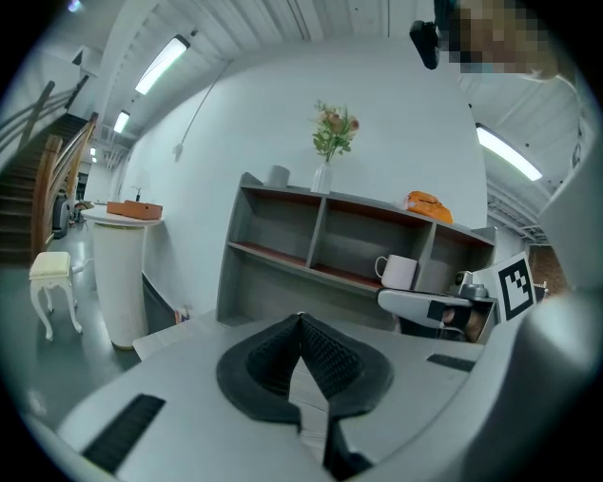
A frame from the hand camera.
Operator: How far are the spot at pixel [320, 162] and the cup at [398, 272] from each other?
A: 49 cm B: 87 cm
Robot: A
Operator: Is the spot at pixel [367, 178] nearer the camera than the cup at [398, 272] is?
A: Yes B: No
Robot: B
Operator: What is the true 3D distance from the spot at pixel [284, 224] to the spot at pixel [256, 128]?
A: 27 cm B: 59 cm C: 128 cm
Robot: B
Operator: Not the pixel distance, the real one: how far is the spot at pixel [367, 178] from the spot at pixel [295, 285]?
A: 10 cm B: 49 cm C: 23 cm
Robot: B
